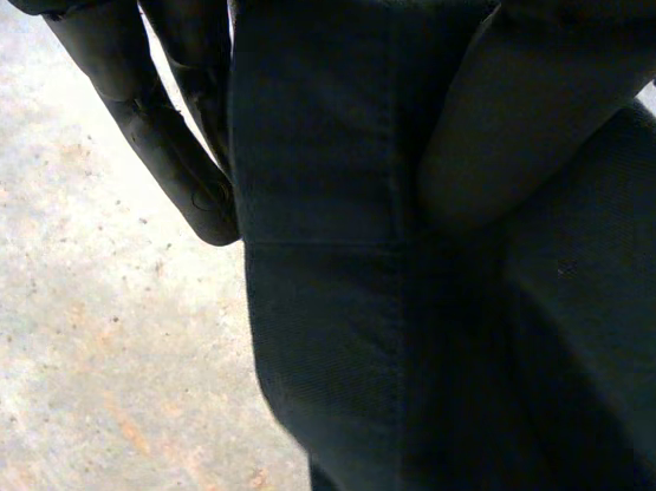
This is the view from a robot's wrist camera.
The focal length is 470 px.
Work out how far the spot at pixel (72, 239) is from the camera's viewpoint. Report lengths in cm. Roughly 73.6 centimetres.
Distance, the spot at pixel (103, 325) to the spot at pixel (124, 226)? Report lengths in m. My estimate is 0.160 metres.
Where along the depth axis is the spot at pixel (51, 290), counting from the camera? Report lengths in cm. Depth: 71.8 centimetres.
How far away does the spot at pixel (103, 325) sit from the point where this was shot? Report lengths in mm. The depth is 715 millimetres.
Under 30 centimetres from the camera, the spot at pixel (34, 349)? No.
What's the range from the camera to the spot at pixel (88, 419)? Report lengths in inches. Depth: 26.9 inches.
